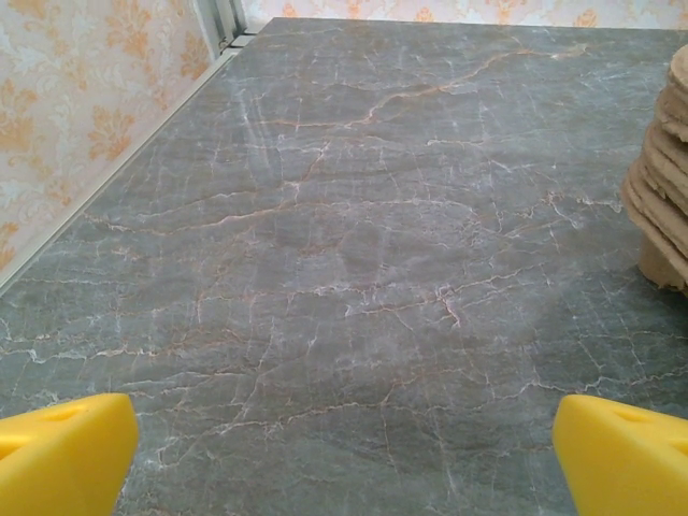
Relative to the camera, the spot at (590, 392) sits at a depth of 16.0 centimeters.
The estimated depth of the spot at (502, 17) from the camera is 38.1 centimeters.
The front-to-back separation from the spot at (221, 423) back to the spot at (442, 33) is 20.0 centimeters.
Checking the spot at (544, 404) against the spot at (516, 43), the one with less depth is the spot at (544, 404).
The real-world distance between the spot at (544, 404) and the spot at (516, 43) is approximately 30.2 centimeters.
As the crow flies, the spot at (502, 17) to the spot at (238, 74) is 24.4 centimeters.
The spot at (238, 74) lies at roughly 35.5 centimeters from the camera.
